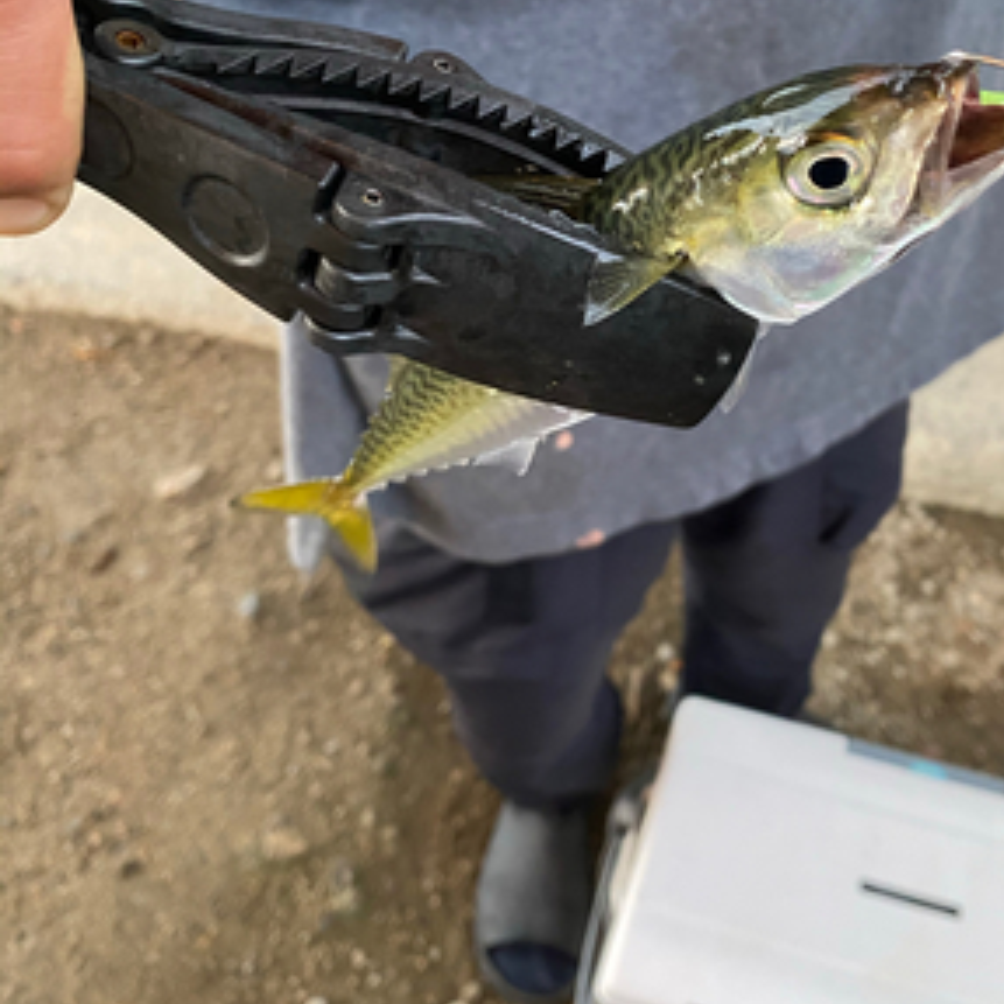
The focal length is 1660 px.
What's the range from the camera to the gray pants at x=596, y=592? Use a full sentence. From the lens, the gray pants at x=596, y=592 is about 1069 mm away.
